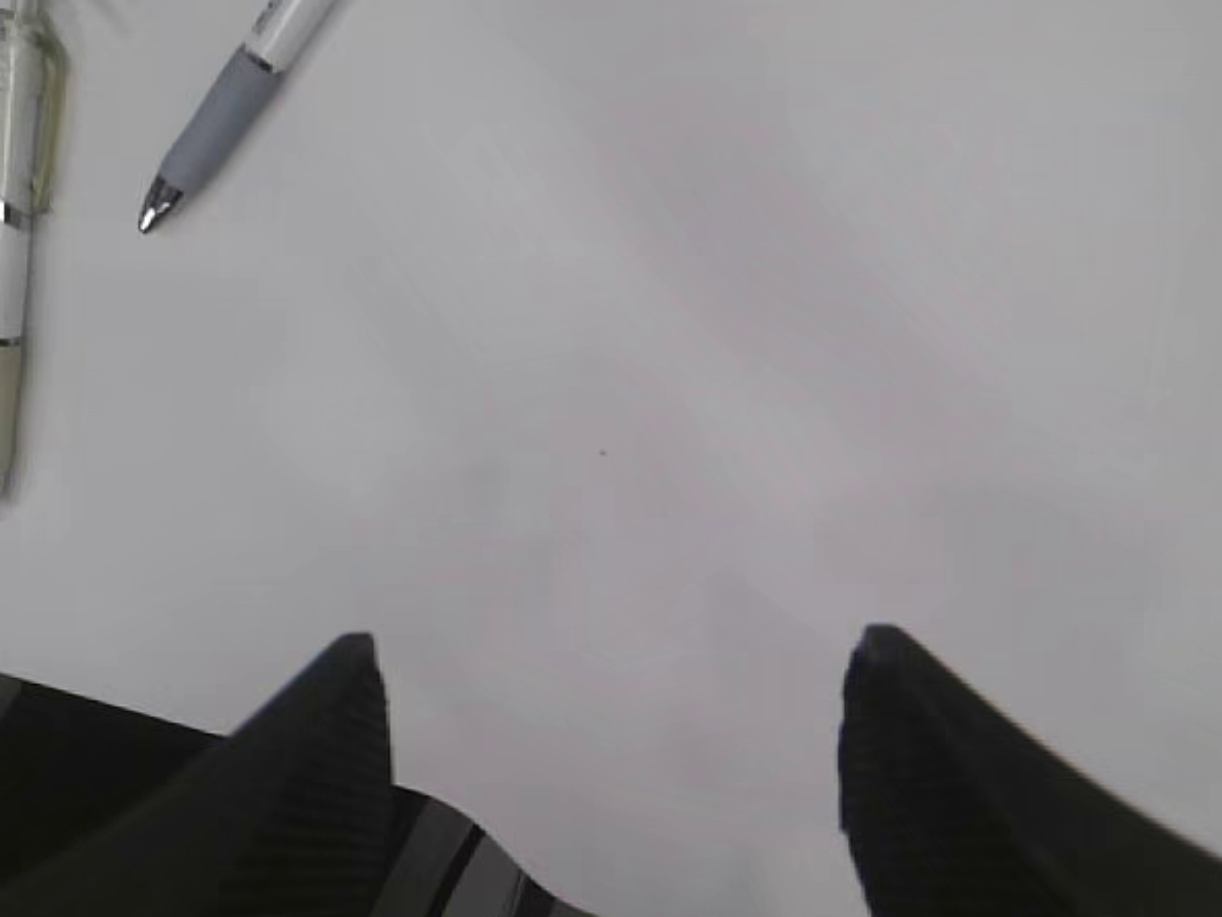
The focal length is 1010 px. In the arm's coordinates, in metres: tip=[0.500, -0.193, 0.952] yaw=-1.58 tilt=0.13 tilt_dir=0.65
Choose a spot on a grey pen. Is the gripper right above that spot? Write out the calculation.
Grey pen: at (240, 98)
Spot straight below the gripper: (647, 353)
Gap right in the picture ≈ -0.103 m
Gap up in the picture ≈ 0.063 m
Picture right, in the arm's axes = (cos(yaw), sin(yaw)) = (cos(-1.58), sin(-1.58)) = (-0.009, -1.000)
Picture up, in the arm's axes = (-sin(yaw), cos(yaw)) = (1.000, -0.009)
Move = gap right * picture right + gap up * picture up = -0.103 * (-0.009, -1.000) + 0.063 * (1.000, -0.009) = (0.064, 0.102) m
Goal = tip + move = (0.500, -0.193) + (0.064, 0.102) = (0.564, -0.091) m
Distance to move = sqrt(0.064^2 + 0.102^2) = 0.120 m
Lined up (within 0.02 m)? 0.120 >= 0.02, so no
